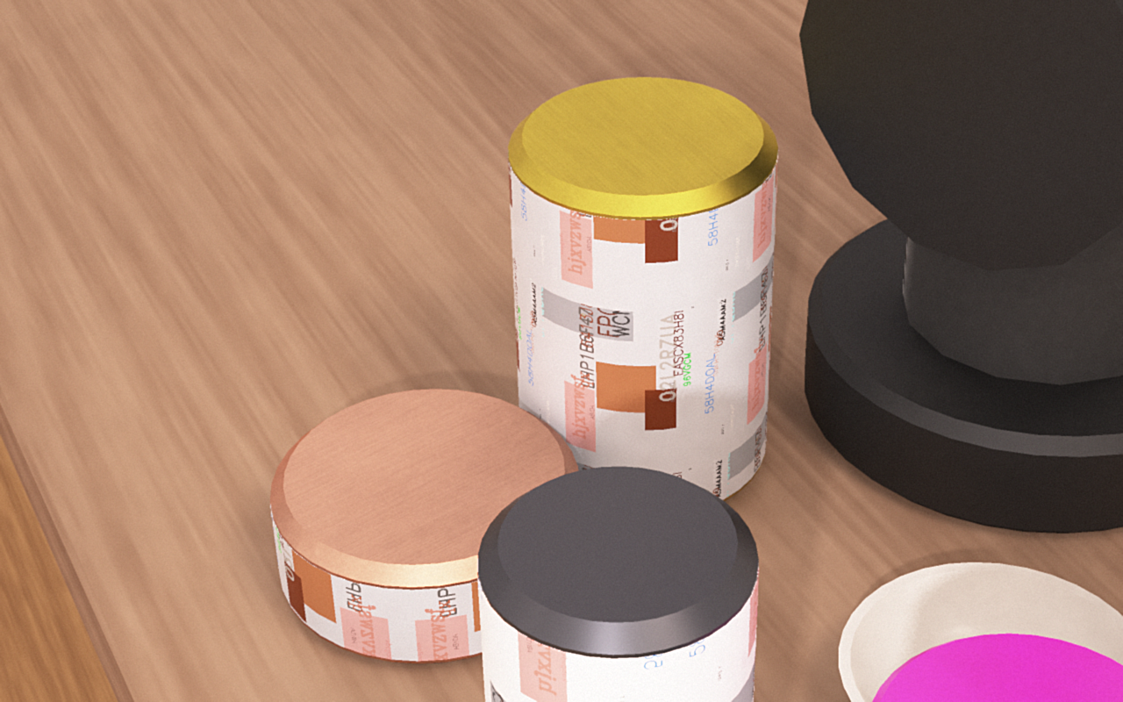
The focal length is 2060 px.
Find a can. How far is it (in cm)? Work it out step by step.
Location: (647, 276)
Endpoints: (514, 281), (771, 292)
Apparent span = sqrt((771 - 514)**2 + (292 - 281)**2) = 257 px
Physical span ~ 7.2 cm
Depth = focal length * physical span / apparent span = 2060 * 7.2 / 257 = 57.7 cm
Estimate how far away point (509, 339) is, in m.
0.676
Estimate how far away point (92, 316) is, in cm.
69.3
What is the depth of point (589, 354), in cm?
56.3
